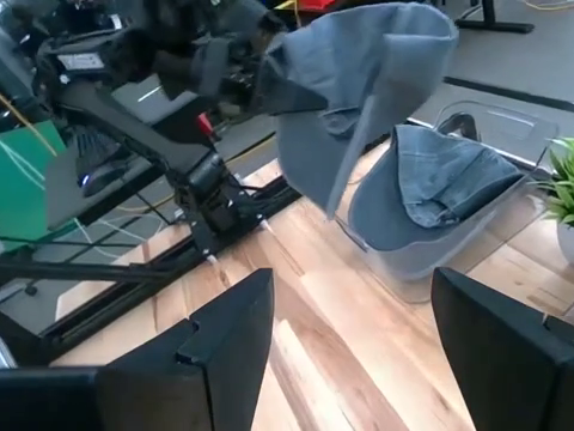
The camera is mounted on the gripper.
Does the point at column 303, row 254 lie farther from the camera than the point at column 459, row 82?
No
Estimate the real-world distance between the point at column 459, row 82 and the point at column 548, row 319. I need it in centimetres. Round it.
277 centimetres
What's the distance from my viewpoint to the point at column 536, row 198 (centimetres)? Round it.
47 centimetres
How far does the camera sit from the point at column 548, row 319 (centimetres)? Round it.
7 centimetres
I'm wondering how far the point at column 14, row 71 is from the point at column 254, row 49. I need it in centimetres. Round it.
330 centimetres
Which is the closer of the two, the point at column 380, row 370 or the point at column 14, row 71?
The point at column 380, row 370
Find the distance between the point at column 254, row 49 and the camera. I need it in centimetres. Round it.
42 centimetres
